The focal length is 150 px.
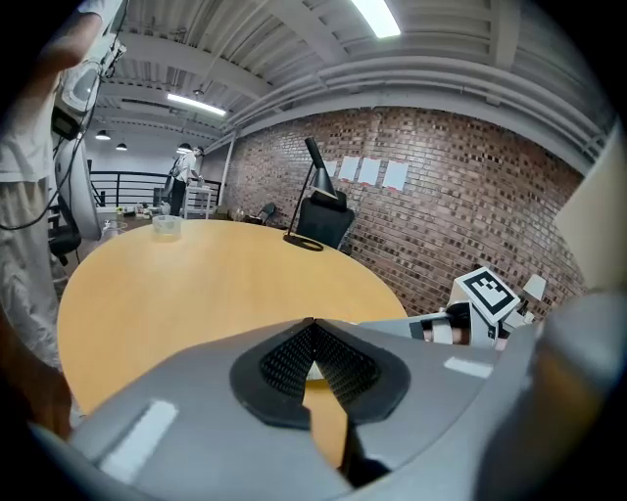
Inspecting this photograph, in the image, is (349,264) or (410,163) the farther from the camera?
(410,163)

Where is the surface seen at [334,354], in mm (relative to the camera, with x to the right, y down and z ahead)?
(13, 66, 79)

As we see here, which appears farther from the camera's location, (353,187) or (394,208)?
(353,187)

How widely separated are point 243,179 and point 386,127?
10.656ft

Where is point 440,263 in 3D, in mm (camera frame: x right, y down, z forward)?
(1200, 151, 1142)

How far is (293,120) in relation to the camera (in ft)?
7.234

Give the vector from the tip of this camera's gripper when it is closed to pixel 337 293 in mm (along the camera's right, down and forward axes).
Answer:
(59, 72, 285)

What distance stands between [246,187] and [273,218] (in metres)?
1.398

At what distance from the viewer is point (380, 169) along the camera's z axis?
4.704 ft

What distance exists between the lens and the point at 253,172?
3.011 m

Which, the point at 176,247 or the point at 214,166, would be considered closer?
the point at 176,247

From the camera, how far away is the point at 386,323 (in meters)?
0.137

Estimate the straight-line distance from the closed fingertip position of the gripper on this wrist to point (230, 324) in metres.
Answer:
0.185

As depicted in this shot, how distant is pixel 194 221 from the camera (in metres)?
0.633

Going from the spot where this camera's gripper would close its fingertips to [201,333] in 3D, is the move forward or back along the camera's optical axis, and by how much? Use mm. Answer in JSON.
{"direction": "forward", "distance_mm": 60}

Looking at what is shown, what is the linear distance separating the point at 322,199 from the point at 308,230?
32.8 cm

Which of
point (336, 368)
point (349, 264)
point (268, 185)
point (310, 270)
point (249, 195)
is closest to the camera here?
point (336, 368)

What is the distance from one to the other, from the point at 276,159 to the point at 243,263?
2.746m

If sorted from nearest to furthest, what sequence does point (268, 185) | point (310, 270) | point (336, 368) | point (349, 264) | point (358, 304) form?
point (336, 368) → point (358, 304) → point (310, 270) → point (349, 264) → point (268, 185)

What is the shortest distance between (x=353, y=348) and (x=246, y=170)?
4.050 m

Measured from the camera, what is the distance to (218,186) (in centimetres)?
391.1

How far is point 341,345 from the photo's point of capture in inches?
2.92

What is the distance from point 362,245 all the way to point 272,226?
164.1 cm

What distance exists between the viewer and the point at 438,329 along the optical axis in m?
0.111

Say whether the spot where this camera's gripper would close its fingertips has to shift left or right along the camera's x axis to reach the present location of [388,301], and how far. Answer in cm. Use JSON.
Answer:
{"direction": "right", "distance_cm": 22.3}

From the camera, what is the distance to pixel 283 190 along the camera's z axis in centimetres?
240.7

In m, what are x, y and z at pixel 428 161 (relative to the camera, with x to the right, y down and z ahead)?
(1.144, -0.856, 1.124)
